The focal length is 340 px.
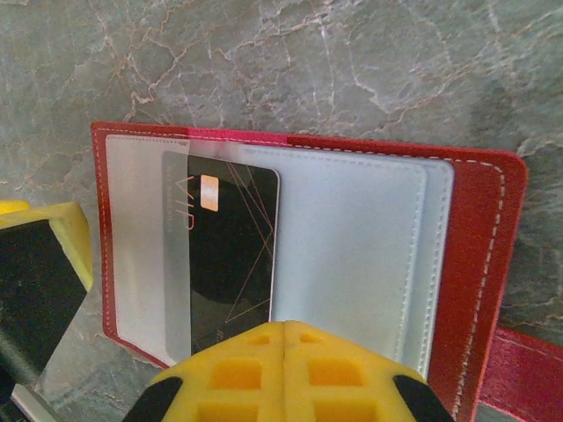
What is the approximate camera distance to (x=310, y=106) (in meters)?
0.10

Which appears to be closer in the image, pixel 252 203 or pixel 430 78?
pixel 430 78

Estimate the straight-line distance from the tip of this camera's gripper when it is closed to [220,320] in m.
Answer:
0.04

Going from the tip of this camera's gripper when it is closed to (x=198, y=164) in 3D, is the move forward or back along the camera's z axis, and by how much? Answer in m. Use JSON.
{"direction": "forward", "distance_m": 0.025}

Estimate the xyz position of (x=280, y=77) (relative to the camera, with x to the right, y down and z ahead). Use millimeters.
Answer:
(-1, -39, 102)

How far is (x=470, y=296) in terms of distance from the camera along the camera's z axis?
3.16 inches

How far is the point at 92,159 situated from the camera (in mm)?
167

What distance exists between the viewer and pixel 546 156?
0.232 ft

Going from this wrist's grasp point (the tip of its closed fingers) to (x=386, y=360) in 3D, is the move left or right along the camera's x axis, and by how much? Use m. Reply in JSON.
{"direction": "right", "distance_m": 0.020}

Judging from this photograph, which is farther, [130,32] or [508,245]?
[130,32]

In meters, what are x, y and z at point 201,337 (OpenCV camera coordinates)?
(-0.032, 0.050, 0.131)

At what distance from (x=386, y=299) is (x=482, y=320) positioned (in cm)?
2.2

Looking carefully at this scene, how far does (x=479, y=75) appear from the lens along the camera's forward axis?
7.4cm

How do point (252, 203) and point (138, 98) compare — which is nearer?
point (252, 203)

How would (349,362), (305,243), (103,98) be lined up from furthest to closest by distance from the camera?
(103,98), (305,243), (349,362)

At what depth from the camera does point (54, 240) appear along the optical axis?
0.414ft

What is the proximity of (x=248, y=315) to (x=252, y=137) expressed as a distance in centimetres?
5.9

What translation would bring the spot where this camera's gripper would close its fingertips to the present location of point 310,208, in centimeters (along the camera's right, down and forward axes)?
(0.7, -3.5, 0.4)

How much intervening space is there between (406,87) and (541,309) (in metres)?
0.06

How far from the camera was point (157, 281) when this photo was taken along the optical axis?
143 mm

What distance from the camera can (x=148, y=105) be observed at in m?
0.14

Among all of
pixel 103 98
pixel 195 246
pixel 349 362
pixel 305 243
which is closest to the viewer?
pixel 349 362

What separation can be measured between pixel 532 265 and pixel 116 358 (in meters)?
0.20

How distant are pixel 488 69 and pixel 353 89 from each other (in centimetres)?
3.1

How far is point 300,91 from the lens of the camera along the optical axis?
0.10 meters

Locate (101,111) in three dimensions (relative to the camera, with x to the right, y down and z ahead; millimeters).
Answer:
(-84, -44, 156)

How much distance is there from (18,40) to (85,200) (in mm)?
97
